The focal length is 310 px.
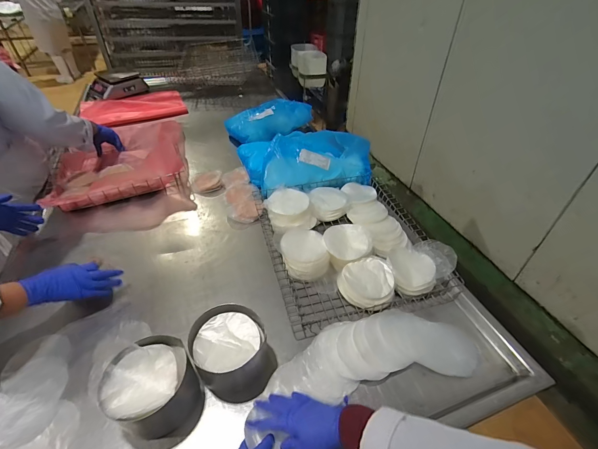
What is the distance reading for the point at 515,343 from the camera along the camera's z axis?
2.216ft

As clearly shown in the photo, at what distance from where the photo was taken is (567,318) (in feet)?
4.673

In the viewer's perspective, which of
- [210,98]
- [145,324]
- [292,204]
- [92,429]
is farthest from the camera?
[210,98]

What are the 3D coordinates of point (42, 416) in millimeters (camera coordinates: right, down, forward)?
(-480, 358, 582)

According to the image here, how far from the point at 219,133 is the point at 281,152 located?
53.9 cm

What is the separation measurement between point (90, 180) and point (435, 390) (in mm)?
1222

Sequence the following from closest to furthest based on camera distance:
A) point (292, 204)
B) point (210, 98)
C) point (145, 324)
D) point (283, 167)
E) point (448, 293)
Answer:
1. point (145, 324)
2. point (448, 293)
3. point (292, 204)
4. point (283, 167)
5. point (210, 98)

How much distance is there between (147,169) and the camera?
1098 mm

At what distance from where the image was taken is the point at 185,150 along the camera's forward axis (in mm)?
1366

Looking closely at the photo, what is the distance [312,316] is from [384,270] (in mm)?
224

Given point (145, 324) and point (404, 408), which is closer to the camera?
point (404, 408)

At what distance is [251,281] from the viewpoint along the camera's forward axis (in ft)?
2.681

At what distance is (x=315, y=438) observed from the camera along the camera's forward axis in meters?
0.478

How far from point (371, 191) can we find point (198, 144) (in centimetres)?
80.8

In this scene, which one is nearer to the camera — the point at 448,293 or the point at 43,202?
the point at 448,293

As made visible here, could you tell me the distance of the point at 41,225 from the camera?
958 mm

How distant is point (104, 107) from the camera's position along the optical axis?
5.511ft

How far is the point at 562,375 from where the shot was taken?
1405mm

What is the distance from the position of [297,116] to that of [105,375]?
1218mm

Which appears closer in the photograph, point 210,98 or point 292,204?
point 292,204

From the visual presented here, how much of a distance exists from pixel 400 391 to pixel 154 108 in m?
1.768

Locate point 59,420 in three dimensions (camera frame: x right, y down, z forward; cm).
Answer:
(-44.5, 36.3, 57.7)

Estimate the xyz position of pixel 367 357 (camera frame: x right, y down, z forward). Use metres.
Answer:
(0.143, 0.278, 0.649)
